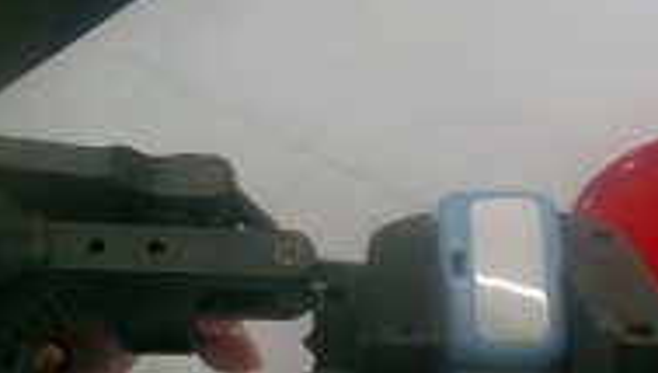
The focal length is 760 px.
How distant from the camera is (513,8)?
33.5 centimetres

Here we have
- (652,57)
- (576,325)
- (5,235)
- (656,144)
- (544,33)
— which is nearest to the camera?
(576,325)

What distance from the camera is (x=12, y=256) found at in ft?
0.426

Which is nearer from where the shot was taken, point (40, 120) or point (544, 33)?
point (544, 33)

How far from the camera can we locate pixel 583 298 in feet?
0.255

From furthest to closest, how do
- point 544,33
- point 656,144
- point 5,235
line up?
point 544,33 > point 656,144 > point 5,235

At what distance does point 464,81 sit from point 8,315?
0.220m

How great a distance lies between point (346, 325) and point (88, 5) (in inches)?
44.01

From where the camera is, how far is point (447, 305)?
0.085 meters

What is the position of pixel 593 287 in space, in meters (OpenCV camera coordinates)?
(0.029, 0.011, 0.079)

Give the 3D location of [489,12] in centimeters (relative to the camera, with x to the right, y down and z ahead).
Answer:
(7.3, -7.9, 34.2)

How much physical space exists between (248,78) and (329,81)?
1.89 inches

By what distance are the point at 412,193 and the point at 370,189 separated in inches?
0.72

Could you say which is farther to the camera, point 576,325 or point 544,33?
point 544,33

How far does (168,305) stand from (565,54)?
212 millimetres

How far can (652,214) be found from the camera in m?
0.210

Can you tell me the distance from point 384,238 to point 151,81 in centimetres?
33.6

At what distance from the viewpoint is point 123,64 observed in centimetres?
44.0

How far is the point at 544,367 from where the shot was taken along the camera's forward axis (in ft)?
0.268

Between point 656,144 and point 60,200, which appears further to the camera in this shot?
point 656,144

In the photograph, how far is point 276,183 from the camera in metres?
0.311

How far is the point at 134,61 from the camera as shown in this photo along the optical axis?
43.9 centimetres

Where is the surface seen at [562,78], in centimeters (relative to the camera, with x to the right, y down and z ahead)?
(9.1, -4.2, 28.9)
